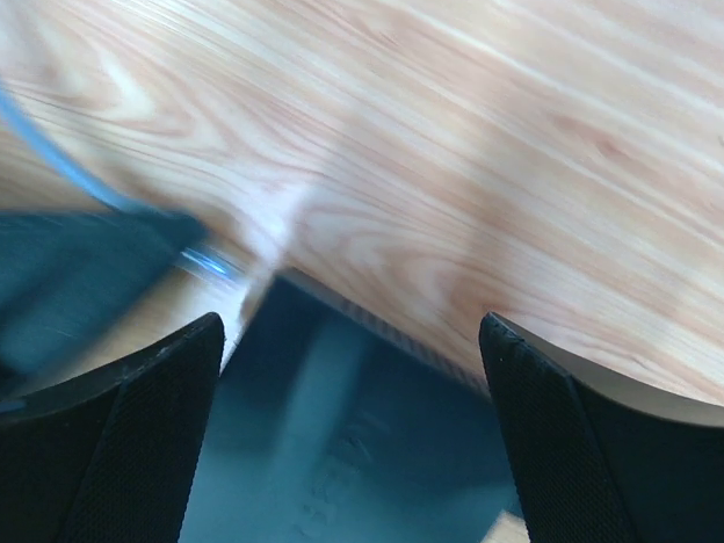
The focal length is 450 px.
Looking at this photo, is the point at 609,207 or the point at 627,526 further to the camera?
the point at 609,207

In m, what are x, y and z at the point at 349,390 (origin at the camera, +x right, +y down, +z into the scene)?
(-0.004, 0.041, 0.155)

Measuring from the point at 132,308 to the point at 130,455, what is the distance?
0.183 ft

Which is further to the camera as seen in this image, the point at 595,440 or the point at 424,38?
the point at 424,38

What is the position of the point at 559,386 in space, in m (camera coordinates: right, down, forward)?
(0.042, 0.024, 0.095)

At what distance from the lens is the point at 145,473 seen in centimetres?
9.4

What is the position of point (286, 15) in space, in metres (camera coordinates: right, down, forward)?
(-0.026, -0.087, 0.151)

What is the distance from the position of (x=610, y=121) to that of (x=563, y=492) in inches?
4.65

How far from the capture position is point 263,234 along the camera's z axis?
16.0cm

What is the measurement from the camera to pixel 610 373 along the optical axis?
9.8cm

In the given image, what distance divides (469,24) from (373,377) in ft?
0.406

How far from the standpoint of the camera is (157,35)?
15.4 cm

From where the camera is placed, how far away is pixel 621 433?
74 mm

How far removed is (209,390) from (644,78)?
172mm

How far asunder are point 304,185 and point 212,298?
2.09 inches

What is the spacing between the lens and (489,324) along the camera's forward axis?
147 millimetres

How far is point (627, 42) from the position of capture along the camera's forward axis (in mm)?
146

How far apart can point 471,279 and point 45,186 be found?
0.159 meters

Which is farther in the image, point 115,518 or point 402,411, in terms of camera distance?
point 402,411

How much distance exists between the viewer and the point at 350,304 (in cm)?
16.1

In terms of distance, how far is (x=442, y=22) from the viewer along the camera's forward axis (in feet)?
0.488
